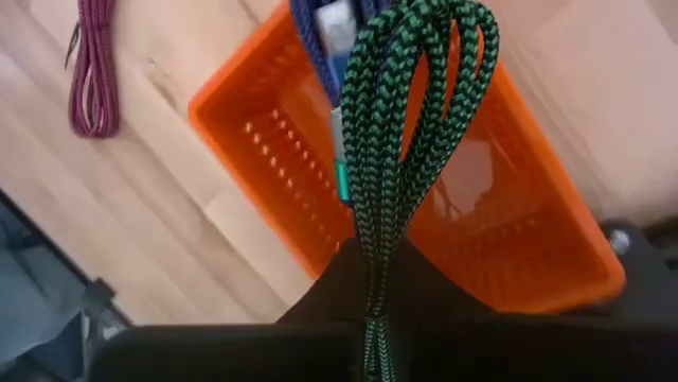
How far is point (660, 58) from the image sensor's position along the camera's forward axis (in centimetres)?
14.9

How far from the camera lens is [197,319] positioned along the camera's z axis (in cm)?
33.1

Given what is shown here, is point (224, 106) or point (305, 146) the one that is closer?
point (224, 106)

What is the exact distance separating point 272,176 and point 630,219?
0.609 feet

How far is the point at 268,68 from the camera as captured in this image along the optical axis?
5.97 inches

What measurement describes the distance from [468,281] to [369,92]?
0.449ft

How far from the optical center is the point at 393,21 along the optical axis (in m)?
0.08

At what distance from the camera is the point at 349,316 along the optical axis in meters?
0.06

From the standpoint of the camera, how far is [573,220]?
0.401ft

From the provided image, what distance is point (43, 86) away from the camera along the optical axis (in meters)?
0.27

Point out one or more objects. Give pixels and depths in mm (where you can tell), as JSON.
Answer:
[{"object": "blue cable", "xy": [317, 31]}, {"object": "orange perforated plastic basket", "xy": [307, 181], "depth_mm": 184}, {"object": "green braided USB cable", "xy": [397, 159]}]

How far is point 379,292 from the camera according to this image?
9.0 centimetres

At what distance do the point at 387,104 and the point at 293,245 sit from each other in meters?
0.09

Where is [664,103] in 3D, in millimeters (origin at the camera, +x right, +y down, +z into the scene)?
(149, -41, 155)

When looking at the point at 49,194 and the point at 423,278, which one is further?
the point at 49,194

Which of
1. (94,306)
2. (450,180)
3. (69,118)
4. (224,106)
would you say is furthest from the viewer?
(94,306)

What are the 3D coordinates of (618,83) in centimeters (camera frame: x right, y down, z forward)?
(13.0, -5.1, 15.7)

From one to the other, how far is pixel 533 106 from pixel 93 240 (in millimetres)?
384
